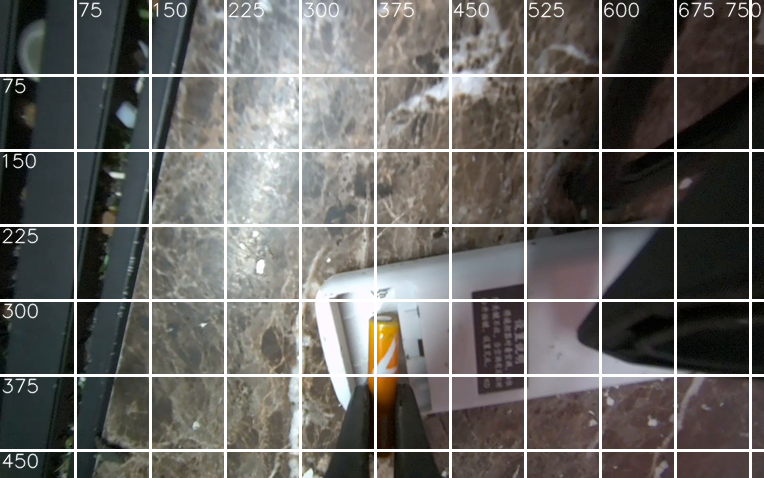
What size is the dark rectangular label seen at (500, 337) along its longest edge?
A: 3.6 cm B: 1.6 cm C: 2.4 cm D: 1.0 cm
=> A
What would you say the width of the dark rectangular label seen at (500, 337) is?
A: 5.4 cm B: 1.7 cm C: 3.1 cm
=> B
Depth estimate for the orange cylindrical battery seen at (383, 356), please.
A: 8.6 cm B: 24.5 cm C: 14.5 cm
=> A
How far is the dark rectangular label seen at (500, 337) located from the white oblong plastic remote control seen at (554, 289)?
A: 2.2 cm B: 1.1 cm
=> A
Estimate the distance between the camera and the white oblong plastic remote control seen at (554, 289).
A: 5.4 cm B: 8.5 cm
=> B
